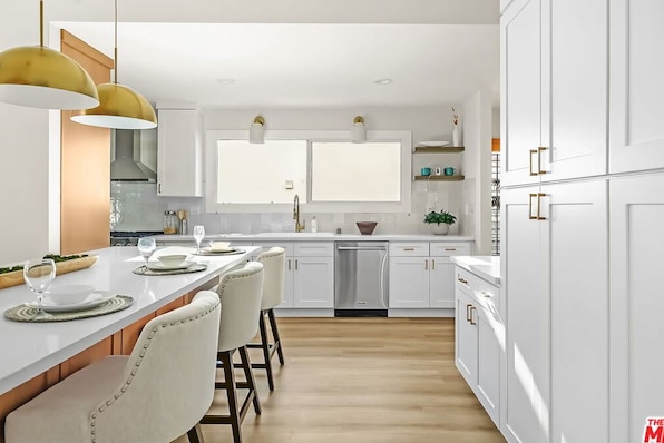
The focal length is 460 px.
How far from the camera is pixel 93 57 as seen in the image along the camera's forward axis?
3.63 meters

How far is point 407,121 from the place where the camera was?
5.53m

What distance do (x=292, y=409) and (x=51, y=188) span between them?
7.35ft

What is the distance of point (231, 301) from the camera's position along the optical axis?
2.03 meters

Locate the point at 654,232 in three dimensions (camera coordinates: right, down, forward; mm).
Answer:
(780, 25, 1107)

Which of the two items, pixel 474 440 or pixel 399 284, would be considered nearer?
pixel 474 440

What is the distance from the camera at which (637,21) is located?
1158mm

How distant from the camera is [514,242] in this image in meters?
2.01

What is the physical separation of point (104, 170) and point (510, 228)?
3.36 metres

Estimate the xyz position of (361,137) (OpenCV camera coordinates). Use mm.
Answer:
(346, -984, 5405)

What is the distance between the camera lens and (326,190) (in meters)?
5.65

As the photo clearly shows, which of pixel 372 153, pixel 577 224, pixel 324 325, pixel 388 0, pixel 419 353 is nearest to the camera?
pixel 577 224

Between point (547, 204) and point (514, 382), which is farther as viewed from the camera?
point (514, 382)

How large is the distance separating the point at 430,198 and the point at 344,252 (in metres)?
1.33

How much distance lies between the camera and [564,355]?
5.12 feet

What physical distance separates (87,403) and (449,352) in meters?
2.98

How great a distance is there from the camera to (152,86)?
4637 mm

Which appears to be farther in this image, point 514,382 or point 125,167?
point 125,167

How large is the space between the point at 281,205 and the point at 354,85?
1.77 meters

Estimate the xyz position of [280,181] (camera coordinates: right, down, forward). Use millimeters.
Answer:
(-632, -484, 5672)

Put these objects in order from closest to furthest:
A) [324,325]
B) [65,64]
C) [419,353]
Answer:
[65,64]
[419,353]
[324,325]

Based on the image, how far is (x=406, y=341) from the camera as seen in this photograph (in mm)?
4088

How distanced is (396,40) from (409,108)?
7.24 ft
